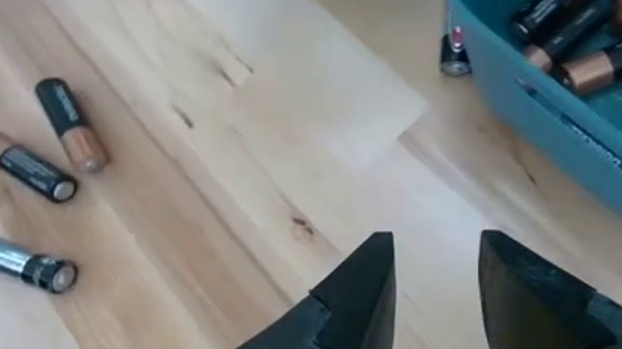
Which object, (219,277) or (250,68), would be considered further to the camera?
(250,68)

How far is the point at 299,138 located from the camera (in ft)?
0.71

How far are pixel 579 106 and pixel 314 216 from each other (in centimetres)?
11.9

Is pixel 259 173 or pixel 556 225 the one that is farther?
pixel 259 173

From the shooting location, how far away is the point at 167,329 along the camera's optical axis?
0.21m

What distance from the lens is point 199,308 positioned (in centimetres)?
20.9

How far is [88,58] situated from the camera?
26.2 cm

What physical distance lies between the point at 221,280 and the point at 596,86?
16.7cm

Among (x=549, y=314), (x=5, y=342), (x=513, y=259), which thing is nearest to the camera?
(x=549, y=314)

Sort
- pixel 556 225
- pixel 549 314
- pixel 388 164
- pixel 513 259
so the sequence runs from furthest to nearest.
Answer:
pixel 388 164
pixel 556 225
pixel 513 259
pixel 549 314

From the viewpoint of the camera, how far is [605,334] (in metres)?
0.06

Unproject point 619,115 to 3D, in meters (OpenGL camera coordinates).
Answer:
(0.119, 0.023, -0.176)

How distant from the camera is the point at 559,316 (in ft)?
0.21

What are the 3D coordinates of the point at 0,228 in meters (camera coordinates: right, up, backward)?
(-0.139, -0.025, -0.248)

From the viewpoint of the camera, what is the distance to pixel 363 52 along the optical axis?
22.0 cm

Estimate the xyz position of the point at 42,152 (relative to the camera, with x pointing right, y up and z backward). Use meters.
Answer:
(-0.124, 0.010, -0.253)

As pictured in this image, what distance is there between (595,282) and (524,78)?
92 millimetres

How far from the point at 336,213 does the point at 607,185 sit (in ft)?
0.34

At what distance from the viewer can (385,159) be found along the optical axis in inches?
8.03

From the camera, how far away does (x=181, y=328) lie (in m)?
0.21

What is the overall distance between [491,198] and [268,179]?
93mm

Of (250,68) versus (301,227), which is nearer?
(301,227)

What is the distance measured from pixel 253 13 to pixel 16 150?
4.81 inches
